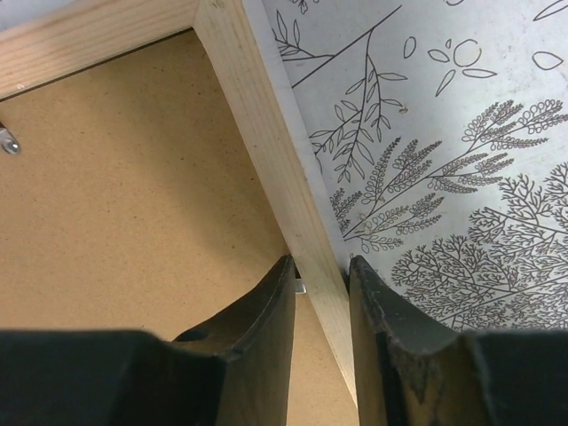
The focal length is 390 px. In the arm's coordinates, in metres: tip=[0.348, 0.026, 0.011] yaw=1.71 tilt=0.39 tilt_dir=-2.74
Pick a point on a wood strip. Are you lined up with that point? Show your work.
Wood strip: at (92, 30)
Going straight down, the gripper lands at: (322, 264)
Gap right in the image ≈ -0.065 m
Gap up in the image ≈ 0.083 m
Image right, in the arm's axes = (cos(yaw), sin(yaw)) = (cos(1.71), sin(1.71)) = (-0.139, 0.990)
Image up, in the arm's axes = (-sin(yaw), cos(yaw)) = (-0.990, -0.139)
Move = gap right × image right + gap up × image up = -0.065 × (-0.139, 0.990) + 0.083 × (-0.990, -0.139) = (-0.073, -0.076) m
Target = tip + move = (0.348, 0.026) + (-0.073, -0.076) = (0.275, -0.050) m
Length of the move = √((-0.073)² + (-0.076)²) = 0.105 m
Lined up (within 0.02 m)? 0.105 ≥ 0.02, so no
